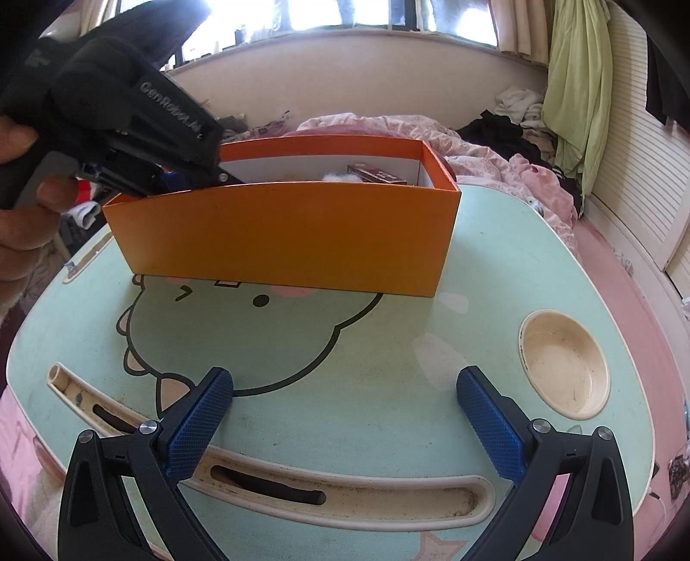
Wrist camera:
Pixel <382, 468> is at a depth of 9cm.
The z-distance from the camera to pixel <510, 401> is 7cm.
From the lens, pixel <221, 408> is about 9cm away.
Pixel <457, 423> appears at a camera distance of 10cm.
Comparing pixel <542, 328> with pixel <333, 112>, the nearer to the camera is pixel <542, 328>.
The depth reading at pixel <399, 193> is 11cm.
